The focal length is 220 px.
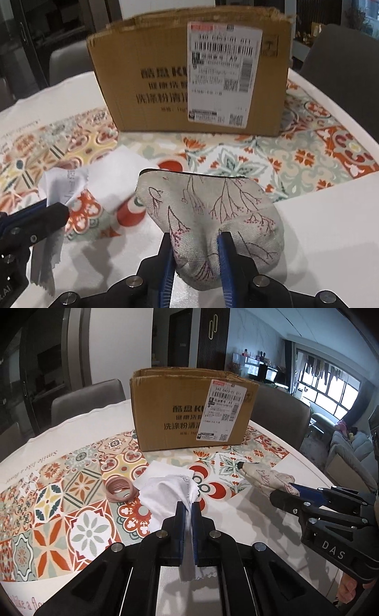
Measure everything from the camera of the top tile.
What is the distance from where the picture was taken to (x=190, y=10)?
11.82 inches

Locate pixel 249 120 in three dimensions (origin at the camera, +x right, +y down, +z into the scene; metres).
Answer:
(0.071, -0.042, 0.260)

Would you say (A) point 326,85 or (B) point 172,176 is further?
(A) point 326,85

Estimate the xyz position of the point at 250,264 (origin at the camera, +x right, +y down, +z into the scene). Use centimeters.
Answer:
(2.5, 4.5, 8.1)

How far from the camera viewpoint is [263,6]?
2.571 metres

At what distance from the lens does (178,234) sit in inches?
4.00

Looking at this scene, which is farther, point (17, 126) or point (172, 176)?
point (17, 126)

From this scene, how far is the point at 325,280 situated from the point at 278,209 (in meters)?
0.081

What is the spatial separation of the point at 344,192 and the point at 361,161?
0.226 feet

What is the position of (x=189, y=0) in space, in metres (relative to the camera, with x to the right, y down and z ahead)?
(-0.009, -0.967, 1.152)

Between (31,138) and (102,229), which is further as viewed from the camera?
(31,138)

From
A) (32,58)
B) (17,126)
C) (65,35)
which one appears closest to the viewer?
(17,126)

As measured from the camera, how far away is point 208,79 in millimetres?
234

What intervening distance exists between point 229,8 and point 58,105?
1.412 ft

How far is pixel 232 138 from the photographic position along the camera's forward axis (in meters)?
0.278

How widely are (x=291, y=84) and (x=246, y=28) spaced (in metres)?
0.245

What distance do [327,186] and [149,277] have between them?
0.683 feet

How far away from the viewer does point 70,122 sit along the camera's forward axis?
0.381m

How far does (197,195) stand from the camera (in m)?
0.128

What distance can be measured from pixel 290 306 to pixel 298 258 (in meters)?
0.121

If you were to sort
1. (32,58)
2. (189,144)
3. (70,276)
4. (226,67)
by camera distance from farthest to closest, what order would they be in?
(32,58)
(189,144)
(226,67)
(70,276)

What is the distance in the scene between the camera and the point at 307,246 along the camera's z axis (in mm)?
160

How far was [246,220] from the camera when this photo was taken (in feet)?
0.380
